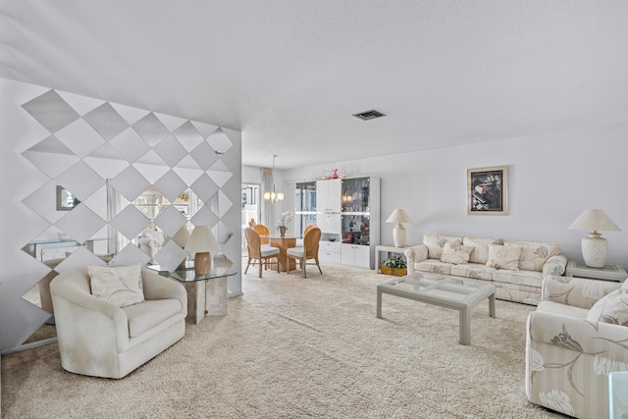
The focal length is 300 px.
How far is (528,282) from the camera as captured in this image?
394cm

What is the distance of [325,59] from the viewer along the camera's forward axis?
7.51 feet

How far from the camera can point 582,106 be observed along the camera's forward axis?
10.9ft

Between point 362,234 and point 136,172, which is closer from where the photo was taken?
point 136,172

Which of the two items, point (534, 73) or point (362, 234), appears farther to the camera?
point (362, 234)

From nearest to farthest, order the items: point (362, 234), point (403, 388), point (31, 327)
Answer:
point (403, 388) → point (31, 327) → point (362, 234)

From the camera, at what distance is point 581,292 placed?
271 cm

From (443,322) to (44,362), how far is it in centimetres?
380

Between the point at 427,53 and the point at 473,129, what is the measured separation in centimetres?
254

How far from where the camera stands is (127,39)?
6.66 feet

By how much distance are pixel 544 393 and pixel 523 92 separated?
8.50 ft

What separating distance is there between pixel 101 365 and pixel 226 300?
4.75 ft

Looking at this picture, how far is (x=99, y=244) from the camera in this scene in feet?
10.4

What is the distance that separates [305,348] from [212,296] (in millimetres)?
1406

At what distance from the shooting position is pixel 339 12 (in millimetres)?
1731

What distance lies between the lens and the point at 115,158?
3.27 meters

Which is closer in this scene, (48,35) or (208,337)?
(48,35)

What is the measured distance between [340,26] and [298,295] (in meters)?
3.51

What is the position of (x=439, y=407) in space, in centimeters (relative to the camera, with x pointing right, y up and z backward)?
(81, -128, -194)

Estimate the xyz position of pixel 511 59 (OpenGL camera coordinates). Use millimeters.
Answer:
(1498, 1137, -2279)

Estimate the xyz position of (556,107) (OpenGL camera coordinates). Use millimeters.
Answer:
(2702, 1135, -3348)

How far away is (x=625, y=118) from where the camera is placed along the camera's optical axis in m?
3.71

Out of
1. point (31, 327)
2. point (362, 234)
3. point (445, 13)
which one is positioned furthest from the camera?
point (362, 234)
